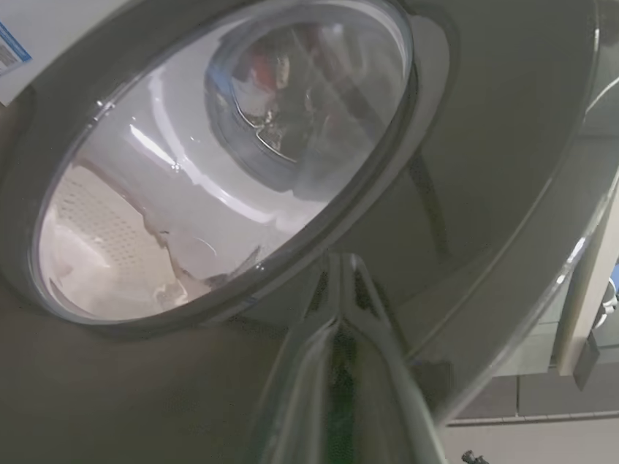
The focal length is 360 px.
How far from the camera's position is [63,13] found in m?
0.439

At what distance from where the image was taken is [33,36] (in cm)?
46.9

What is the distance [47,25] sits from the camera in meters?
0.455

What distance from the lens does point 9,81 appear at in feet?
1.734

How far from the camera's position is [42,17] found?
0.448m
